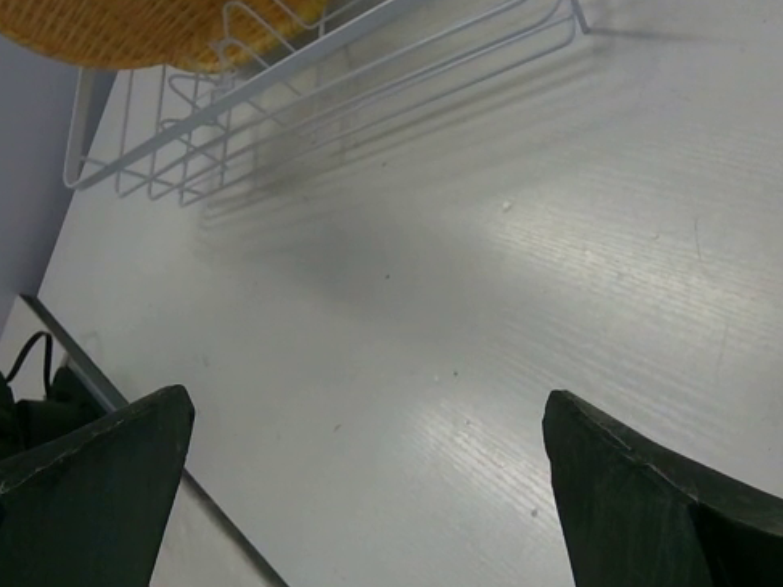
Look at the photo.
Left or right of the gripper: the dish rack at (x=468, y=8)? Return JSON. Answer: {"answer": "right"}
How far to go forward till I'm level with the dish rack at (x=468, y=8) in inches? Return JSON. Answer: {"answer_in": 13.1}
